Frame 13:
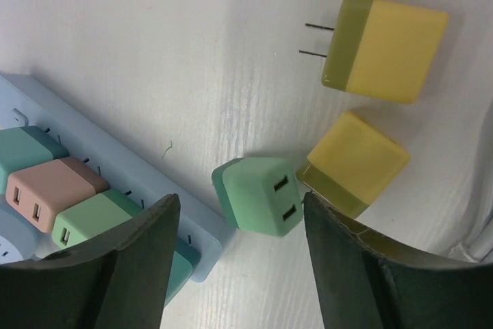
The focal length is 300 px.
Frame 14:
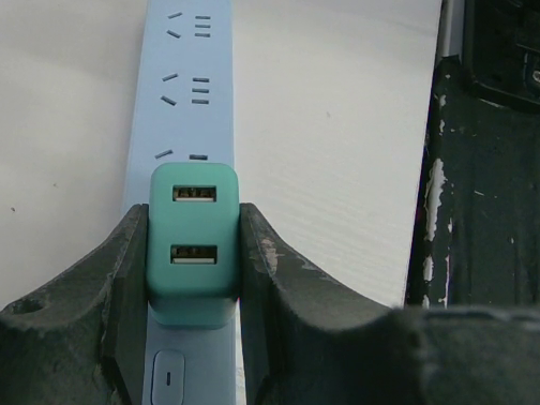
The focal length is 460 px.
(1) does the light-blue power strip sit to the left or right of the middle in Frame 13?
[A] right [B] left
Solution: [B]
